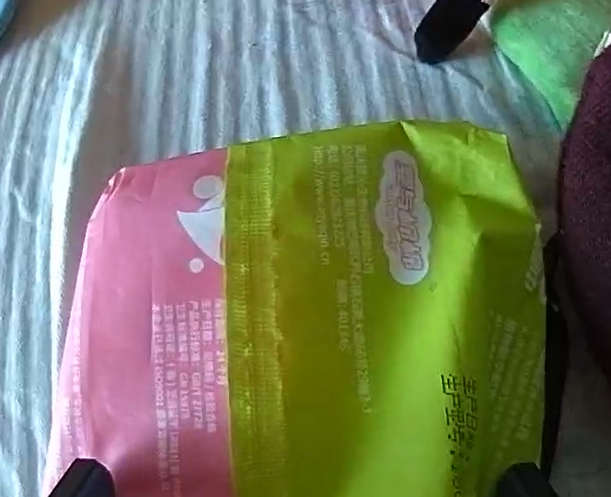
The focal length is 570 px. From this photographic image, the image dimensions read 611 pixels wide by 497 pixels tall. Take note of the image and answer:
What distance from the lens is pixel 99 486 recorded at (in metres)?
0.09

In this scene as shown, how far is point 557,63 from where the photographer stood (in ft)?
0.54

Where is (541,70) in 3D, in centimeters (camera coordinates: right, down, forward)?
(7.5, -5.9, 16.6)

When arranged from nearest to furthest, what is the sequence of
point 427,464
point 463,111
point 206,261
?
point 427,464 → point 206,261 → point 463,111

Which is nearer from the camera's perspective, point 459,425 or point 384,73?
point 459,425

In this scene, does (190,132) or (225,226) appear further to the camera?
(190,132)

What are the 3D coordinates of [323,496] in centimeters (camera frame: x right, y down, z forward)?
(0.3, 4.3, 9.3)

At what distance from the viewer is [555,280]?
0.14m

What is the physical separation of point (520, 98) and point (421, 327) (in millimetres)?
104

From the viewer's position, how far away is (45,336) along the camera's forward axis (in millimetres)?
155

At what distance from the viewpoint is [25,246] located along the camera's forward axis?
0.565 ft

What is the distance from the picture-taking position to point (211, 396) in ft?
0.34

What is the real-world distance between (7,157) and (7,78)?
0.05 metres

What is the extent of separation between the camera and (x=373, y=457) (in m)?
0.09

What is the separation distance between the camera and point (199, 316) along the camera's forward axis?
11.1cm

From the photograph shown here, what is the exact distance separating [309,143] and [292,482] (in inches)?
2.75

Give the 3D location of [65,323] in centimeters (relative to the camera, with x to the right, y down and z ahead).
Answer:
(-7.1, 2.1, 15.6)

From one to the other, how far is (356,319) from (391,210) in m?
0.02

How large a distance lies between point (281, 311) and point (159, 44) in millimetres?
145

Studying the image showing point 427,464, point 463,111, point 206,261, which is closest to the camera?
point 427,464

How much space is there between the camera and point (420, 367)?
0.323 feet

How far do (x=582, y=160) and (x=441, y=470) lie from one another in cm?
8.0
